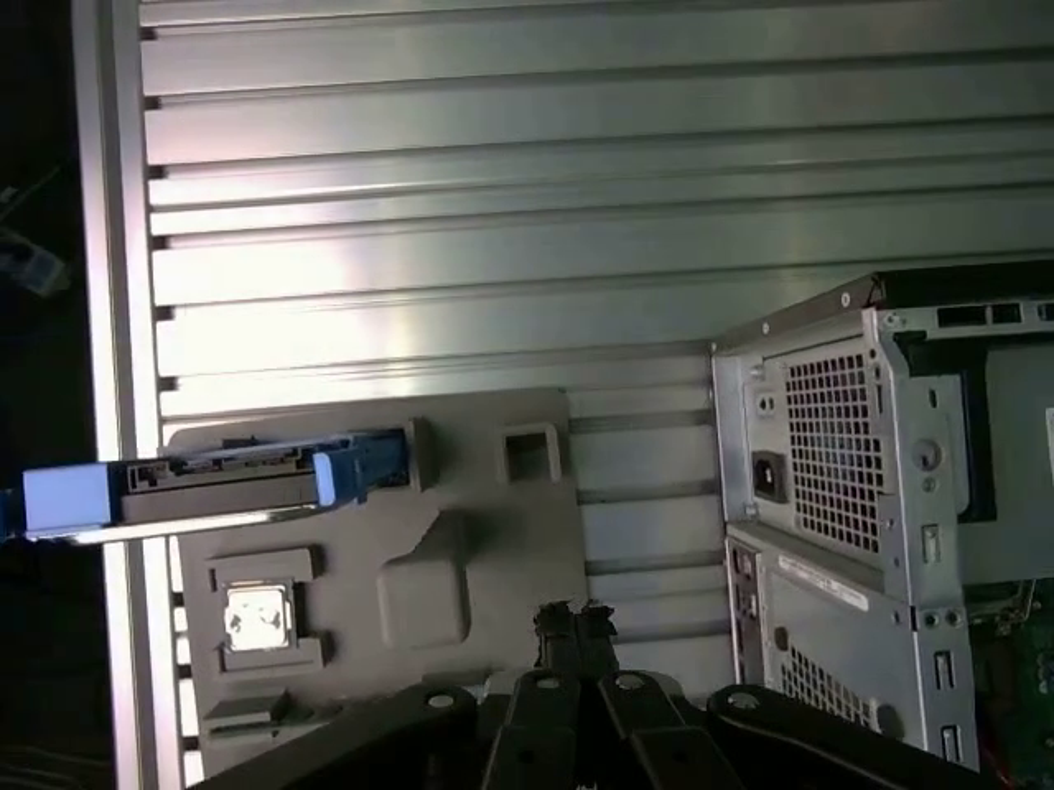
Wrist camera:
The camera sees the flat grey fixture plate at a depth of 35.4 cm.
The true width of the small chip is 3.4 cm.
Measured from the camera, the disk is 20.6 cm away.
Looking through the camera, the small chip is about 33.5 cm away.
The real-world distance between the flat grey fixture plate near (480, 545) and the small chip near (257, 614) is approximately 12.0 cm.
